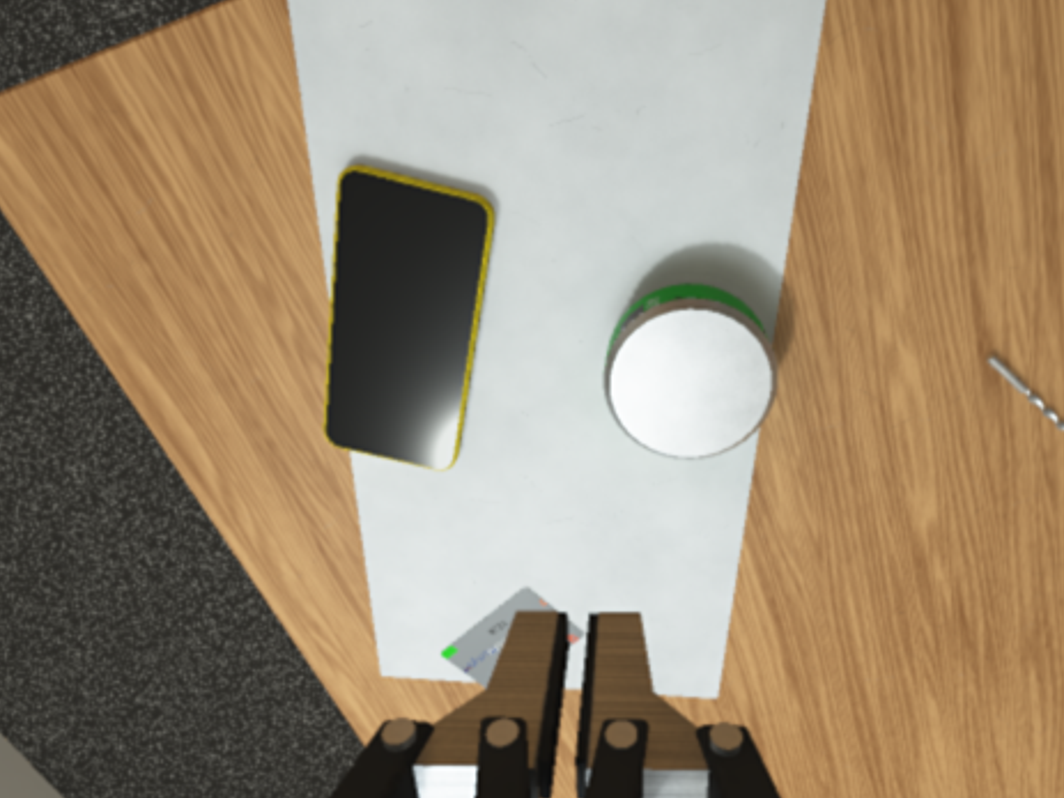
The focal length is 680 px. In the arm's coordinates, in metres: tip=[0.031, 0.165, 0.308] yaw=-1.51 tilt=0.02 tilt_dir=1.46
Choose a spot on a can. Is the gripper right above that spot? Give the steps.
Can: at (690, 371)
Going straight down, the gripper lands at: (626, 286)
Error right in the picture ≈ 0.032 m
Error up in the picture ≈ -0.031 m
Picture right, in the arm's axes = (cos(yaw), sin(yaw)) = (cos(-1.51), sin(-1.51)) = (0.061, -0.998)
Picture up, in the arm's axes = (-sin(yaw), cos(yaw)) = (0.998, 0.061)
Move = error right · picture right + error up · picture up = 0.032 · (0.061, -0.998) + (-0.031) · (0.998, 0.061) = (-0.029, -0.034) m
Goal = tip + move = (0.031, 0.165) + (-0.029, -0.034) = (0.002, 0.131) m
Distance to move = √((-0.029)² + (-0.034)²) = 0.045 m
Lined up (within 0.02 m)? 0.045 ≥ 0.02, so no
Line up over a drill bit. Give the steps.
Drill bit: at (1023, 389)
Going straight down, the gripper lands at: (626, 286)
Error right in the picture ≈ 0.209 m
Error up in the picture ≈ -0.050 m
Picture right, in the arm's axes = (cos(yaw), sin(yaw)) = (cos(-1.51), sin(-1.51)) = (0.061, -0.998)
Picture up, in the arm's axes = (-sin(yaw), cos(yaw)) = (0.998, 0.061)
Move = error right · picture right + error up · picture up = 0.209 · (0.061, -0.998) + (-0.050) · (0.998, 0.061) = (-0.037, -0.212) m
Goal = tip + move = (0.031, 0.165) + (-0.037, -0.212) = (-0.006, -0.047) m
Distance to move = √((-0.037)² + (-0.212)²) = 0.215 m
Lined up already (within 0.02 m)? 0.215 ≥ 0.02, so no
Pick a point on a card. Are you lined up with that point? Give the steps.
Card: at (490, 633)
Going straight down, the gripper lands at: (626, 286)
Error right in the picture ≈ -0.086 m
Error up in the picture ≈ -0.232 m
Picture right, in the arm's axes = (cos(yaw), sin(yaw)) = (cos(-1.51), sin(-1.51)) = (0.061, -0.998)
Picture up, in the arm's axes = (-sin(yaw), cos(yaw)) = (0.998, 0.061)
Move = error right · picture right + error up · picture up = -0.086 · (0.061, -0.998) + (-0.232) · (0.998, 0.061) = (-0.237, 0.072) m
Goal = tip + move = (0.031, 0.165) + (-0.237, 0.072) = (-0.206, 0.237) m
Distance to move = √((-0.237)² + 0.072²) = 0.248 m
Lined up (within 0.02 m)? 0.248 ≥ 0.02, so no
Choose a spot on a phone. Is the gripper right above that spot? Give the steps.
Phone: at (403, 316)
Going straight down, the gripper lands at: (626, 286)
Error right in the picture ≈ -0.112 m
Error up in the picture ≈ -0.014 m
Picture right, in the arm's axes = (cos(yaw), sin(yaw)) = (cos(-1.51), sin(-1.51)) = (0.061, -0.998)
Picture up, in the arm's axes = (-sin(yaw), cos(yaw)) = (0.998, 0.061)
Move = error right · picture right + error up · picture up = -0.112 · (0.061, -0.998) + (-0.014) · (0.998, 0.061) = (-0.021, 0.111) m
Goal = tip + move = (0.031, 0.165) + (-0.021, 0.111) = (0.010, 0.276) m
Distance to move = √((-0.021)² + 0.111²) = 0.113 m
Lined up (within 0.02 m)? 0.113 ≥ 0.02, so no
